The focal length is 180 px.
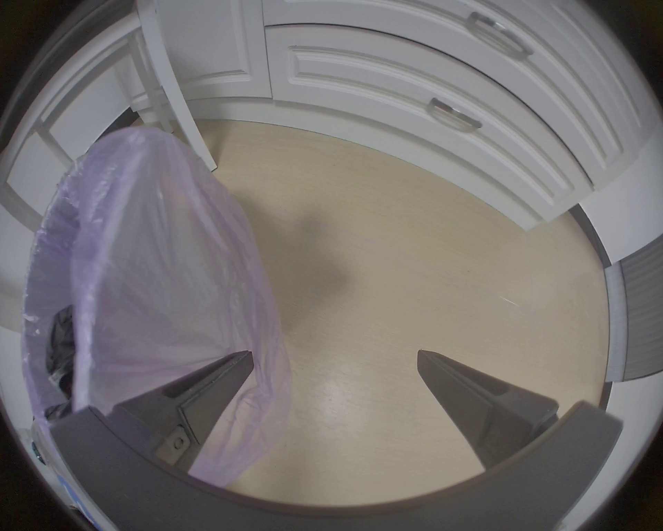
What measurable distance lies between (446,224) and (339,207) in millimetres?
235

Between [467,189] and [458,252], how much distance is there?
0.667ft

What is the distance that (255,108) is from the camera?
36.2 cm

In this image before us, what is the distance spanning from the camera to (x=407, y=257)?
12.13 inches

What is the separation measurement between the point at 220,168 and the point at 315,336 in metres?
0.422

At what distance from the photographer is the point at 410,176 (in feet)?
1.233

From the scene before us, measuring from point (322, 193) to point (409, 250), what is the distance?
0.199 metres

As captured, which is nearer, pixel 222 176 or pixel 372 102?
pixel 372 102

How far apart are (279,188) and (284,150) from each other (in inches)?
4.89

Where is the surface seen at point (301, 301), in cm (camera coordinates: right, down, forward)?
(-4.7, 5.5, 27.2)

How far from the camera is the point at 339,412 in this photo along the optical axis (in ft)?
0.724

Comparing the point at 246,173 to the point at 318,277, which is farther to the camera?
the point at 246,173

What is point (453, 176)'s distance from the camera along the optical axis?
364 mm

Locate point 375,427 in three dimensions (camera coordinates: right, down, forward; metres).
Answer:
(0.069, 0.251, 0.214)

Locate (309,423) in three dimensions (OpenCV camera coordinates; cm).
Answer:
(-3.3, 23.5, 21.2)

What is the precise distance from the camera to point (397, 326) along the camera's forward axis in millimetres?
268

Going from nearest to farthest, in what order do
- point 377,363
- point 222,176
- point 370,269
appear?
point 377,363 → point 370,269 → point 222,176

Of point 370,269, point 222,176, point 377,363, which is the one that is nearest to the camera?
point 377,363

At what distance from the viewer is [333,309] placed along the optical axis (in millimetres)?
271

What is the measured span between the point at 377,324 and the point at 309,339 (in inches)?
4.27

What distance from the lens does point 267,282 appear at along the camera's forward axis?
10.95 inches

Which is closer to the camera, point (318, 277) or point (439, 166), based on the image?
point (318, 277)

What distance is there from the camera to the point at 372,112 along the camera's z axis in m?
0.301
